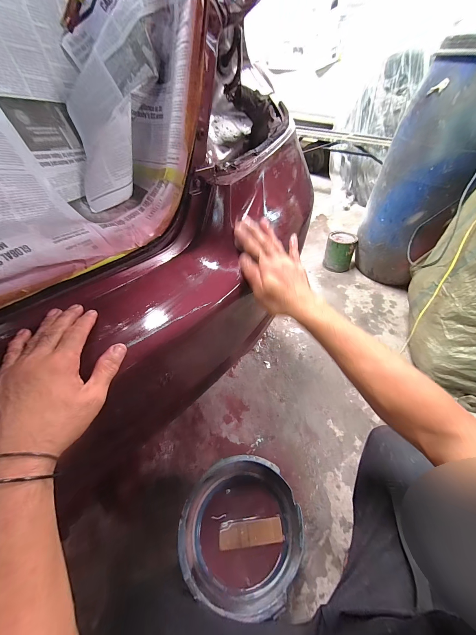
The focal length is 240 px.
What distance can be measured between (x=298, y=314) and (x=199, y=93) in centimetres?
34.4

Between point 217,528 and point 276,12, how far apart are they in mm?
2806

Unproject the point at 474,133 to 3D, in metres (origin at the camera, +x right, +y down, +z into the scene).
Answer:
(0.782, -0.606, 0.795)

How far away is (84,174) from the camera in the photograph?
1.345 ft

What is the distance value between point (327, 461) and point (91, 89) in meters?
1.048

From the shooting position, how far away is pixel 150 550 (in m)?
0.618

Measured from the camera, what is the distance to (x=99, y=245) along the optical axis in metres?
0.363

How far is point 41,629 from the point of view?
187 millimetres

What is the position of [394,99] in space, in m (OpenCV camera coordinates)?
(1.002, -1.395, 1.544)

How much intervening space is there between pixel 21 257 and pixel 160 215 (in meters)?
0.200

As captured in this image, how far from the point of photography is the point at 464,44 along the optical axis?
0.725 m

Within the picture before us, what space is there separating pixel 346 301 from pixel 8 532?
1380mm

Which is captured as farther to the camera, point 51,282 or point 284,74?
point 284,74

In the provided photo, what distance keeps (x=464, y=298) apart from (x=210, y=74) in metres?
0.988

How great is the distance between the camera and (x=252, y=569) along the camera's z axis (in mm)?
547

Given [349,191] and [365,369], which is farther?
[349,191]

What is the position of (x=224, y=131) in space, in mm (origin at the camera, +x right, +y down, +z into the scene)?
(-28, -382, 496)

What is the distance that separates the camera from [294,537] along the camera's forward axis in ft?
1.742

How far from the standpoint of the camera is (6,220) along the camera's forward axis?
33.3 centimetres

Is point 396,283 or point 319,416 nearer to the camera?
point 319,416

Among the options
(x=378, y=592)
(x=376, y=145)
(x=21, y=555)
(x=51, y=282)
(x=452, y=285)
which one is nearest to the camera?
(x=21, y=555)

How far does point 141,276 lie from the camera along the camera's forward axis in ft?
1.319

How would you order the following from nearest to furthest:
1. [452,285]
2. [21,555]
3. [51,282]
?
[21,555] → [51,282] → [452,285]
